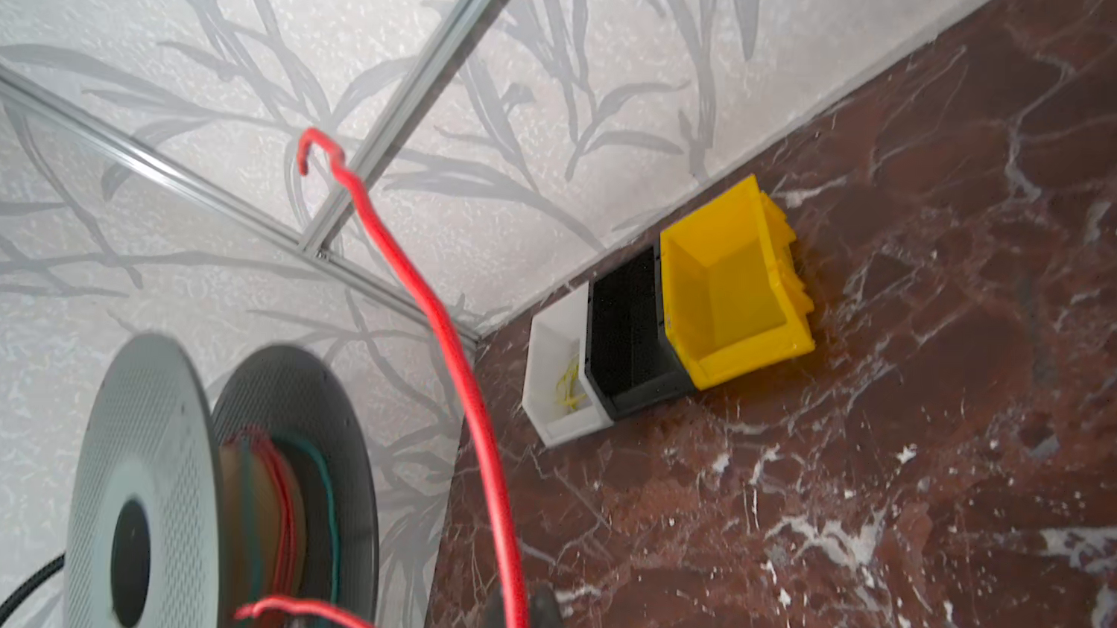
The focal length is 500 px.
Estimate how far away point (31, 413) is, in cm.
65.8
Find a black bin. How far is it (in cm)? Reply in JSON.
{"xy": [621, 331], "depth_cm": 67.7}
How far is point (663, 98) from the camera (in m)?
0.660
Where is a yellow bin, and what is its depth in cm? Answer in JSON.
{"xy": [735, 298], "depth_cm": 57.5}
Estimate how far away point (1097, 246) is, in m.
0.349
